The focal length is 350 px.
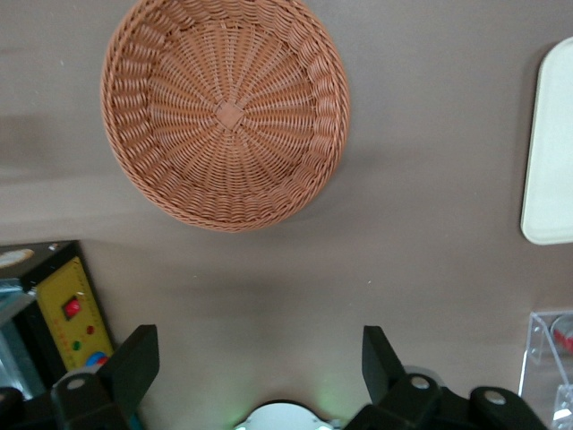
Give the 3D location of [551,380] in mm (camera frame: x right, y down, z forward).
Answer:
(444, 272, 586)

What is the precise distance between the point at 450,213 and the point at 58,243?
23.15 inches

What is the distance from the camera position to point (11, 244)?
0.548 m

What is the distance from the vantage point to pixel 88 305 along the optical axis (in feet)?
1.793

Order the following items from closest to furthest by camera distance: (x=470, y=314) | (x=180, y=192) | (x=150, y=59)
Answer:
1. (x=150, y=59)
2. (x=180, y=192)
3. (x=470, y=314)

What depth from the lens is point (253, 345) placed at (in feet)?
1.954

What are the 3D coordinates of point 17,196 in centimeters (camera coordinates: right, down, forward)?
(-40.8, -3.5, 51.9)

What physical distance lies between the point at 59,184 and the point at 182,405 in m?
0.453

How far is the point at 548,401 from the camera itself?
60.3 cm

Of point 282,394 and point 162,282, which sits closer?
point 162,282

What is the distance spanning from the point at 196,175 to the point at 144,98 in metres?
0.116

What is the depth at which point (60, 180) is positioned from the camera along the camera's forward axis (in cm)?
50.6

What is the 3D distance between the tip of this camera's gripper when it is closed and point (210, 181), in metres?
0.346

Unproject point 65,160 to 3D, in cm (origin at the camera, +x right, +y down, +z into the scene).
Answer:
(-32.0, -8.4, 49.5)

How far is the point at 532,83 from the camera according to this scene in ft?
1.399

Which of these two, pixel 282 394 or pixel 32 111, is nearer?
pixel 32 111

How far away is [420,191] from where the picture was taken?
48.3 centimetres

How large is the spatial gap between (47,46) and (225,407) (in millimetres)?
641

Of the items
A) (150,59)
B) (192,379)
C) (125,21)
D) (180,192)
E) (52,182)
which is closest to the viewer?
(125,21)

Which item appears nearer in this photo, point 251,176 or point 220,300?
point 251,176

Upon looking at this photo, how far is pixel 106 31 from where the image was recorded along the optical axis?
16.98 inches

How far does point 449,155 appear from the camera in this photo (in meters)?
0.463

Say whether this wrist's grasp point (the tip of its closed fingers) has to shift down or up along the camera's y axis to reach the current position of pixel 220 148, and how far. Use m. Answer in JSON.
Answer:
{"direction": "up", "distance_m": 0.148}

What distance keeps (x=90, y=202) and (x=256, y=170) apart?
25.9cm

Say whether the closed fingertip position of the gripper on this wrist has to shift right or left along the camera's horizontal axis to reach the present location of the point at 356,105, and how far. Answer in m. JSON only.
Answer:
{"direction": "right", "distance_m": 0.099}

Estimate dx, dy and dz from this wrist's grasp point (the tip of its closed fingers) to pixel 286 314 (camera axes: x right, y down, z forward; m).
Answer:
(0.007, 0.103, 0.405)

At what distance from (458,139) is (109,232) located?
20.51 inches
